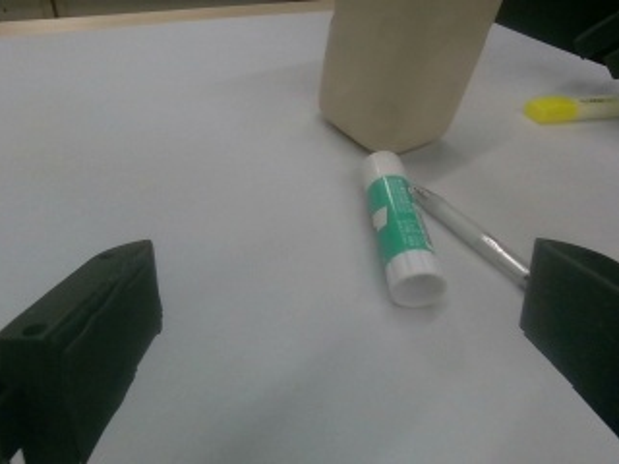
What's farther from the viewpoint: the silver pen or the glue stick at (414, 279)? The silver pen.
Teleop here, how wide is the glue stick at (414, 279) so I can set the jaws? 0.9 inches.
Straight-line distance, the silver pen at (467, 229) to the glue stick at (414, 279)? 2.7 inches.
